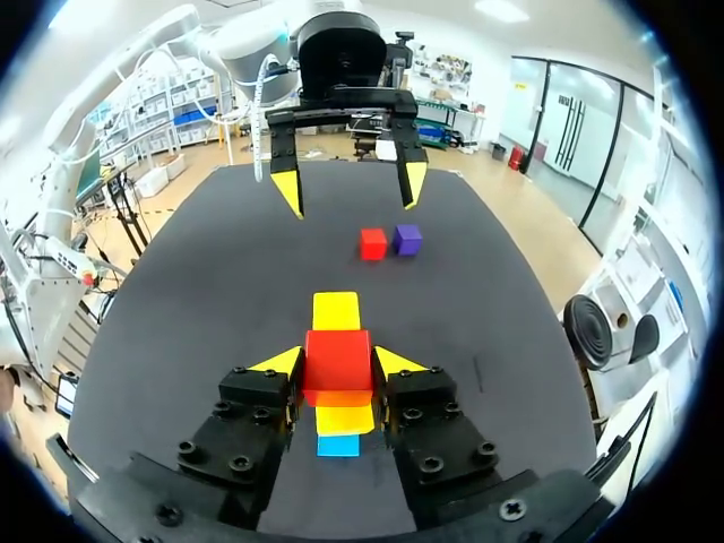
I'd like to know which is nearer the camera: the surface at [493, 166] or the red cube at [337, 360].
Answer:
The red cube at [337, 360].
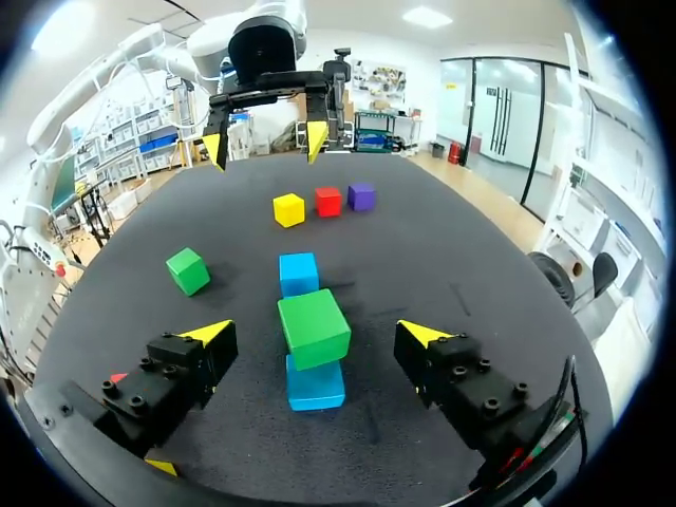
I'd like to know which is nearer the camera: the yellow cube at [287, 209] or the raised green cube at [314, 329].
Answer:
The raised green cube.
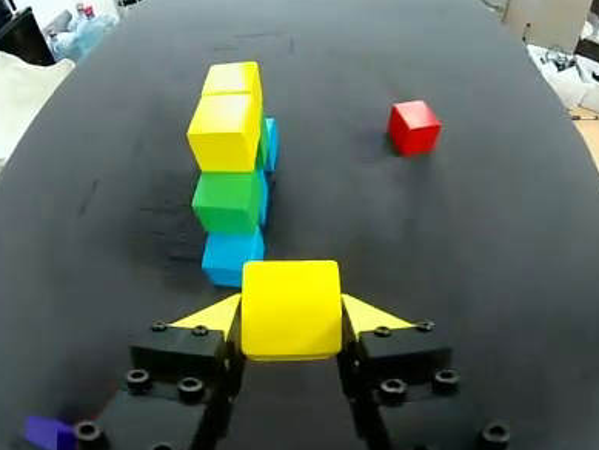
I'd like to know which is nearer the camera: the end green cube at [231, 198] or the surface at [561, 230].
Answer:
The end green cube at [231, 198].
